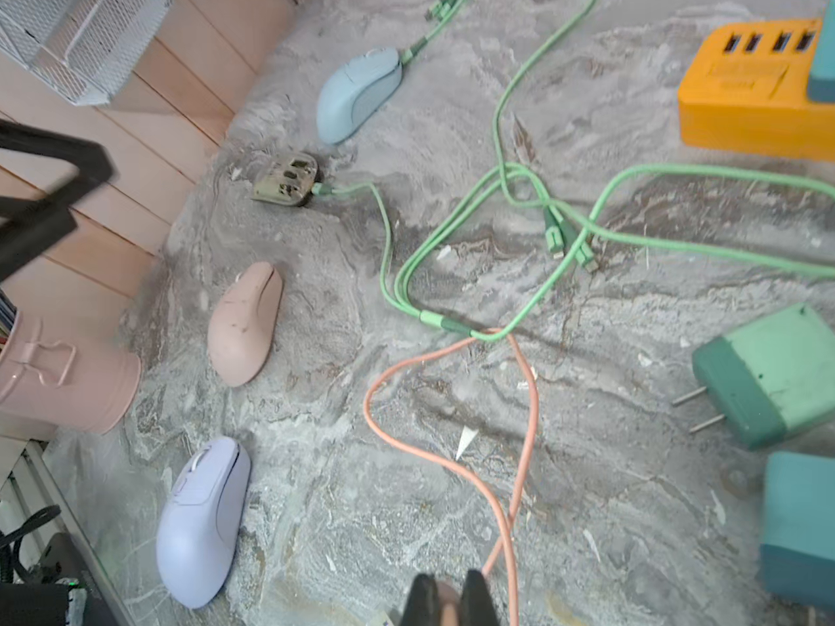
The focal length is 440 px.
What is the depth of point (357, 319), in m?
0.346
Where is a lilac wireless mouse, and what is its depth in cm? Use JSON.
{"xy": [202, 512], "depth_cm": 30.5}
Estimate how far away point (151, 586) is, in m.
0.352
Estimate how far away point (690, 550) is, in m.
0.186
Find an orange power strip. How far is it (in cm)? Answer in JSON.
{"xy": [745, 105], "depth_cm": 21.5}
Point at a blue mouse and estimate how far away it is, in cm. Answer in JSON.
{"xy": [364, 81], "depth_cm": 42.3}
